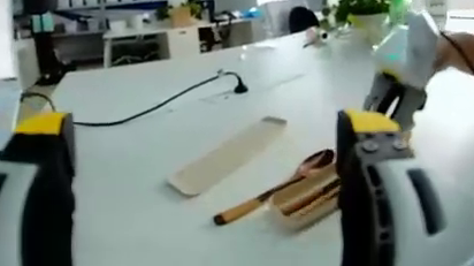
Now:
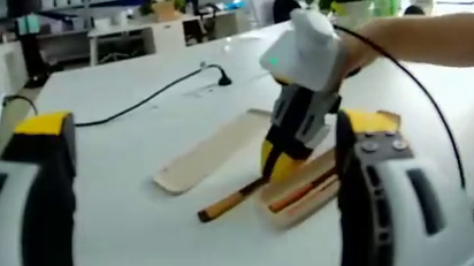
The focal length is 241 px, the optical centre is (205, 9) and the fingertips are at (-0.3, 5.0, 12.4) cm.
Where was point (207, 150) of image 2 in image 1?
[222, 155]
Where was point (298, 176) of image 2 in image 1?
[310, 182]
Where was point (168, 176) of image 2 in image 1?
[183, 179]
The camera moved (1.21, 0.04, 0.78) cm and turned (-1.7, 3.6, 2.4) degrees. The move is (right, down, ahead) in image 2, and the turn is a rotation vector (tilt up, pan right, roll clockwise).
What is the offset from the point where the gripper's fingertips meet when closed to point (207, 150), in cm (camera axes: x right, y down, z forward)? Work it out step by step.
In image 1: (222, 155)
Lens distortion: too large to triangulate
Depth: about 32.3 cm
Right of the camera: about 0.3 cm
Down from the camera: about 21.6 cm
Offset = (right, down, depth) - fingertips = (0.3, 21.6, 32.3) - (-0.3, 5.0, 12.4) = (0.6, 16.6, 19.9) cm
Between the fingers? no
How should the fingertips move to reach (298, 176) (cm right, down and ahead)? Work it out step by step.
In image 1: (310, 182)
Lens distortion: too large to triangulate
Depth: about 21.8 cm
Right of the camera: about 10.9 cm
Down from the camera: about 19.8 cm
Offset = (right, down, depth) - fingertips = (10.9, 19.8, 21.8) - (-0.3, 5.0, 12.4) = (11.2, 14.8, 9.4) cm
Between the fingers? no
